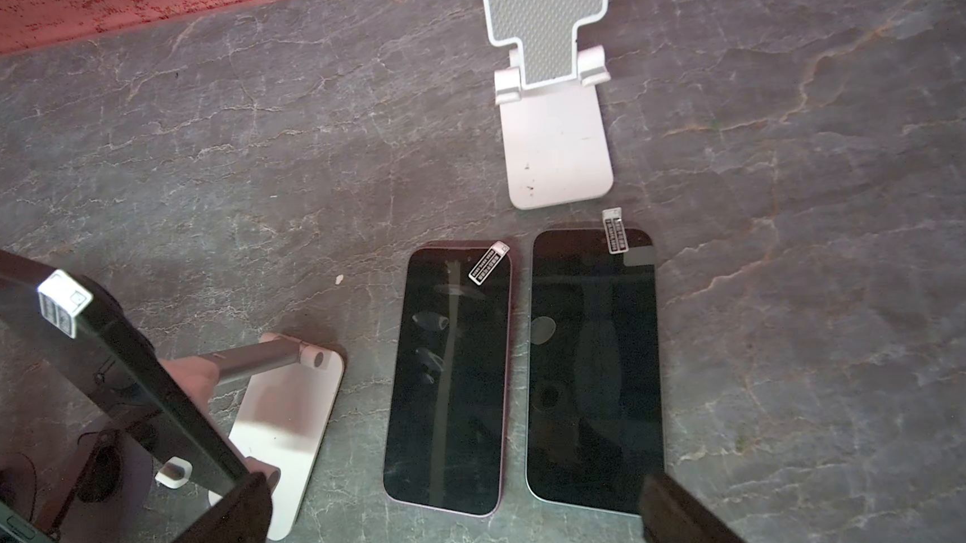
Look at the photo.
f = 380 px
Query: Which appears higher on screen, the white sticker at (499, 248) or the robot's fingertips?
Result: the white sticker at (499, 248)
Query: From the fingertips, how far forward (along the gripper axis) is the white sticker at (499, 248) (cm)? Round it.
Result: 17 cm
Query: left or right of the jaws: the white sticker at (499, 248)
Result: right
